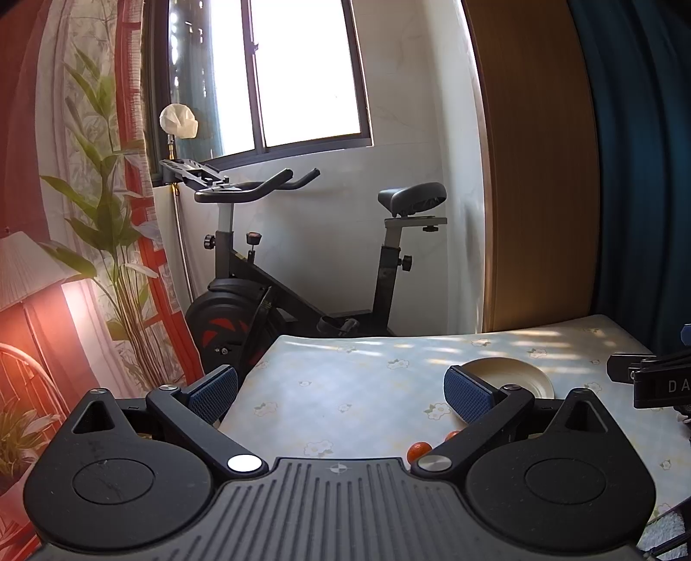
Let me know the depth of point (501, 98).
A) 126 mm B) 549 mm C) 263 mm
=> B
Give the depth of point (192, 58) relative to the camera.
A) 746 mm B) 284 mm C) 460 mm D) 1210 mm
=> D
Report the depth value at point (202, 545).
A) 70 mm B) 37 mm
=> B
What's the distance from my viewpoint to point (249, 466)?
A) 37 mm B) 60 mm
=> B
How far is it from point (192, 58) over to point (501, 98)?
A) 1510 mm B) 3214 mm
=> A
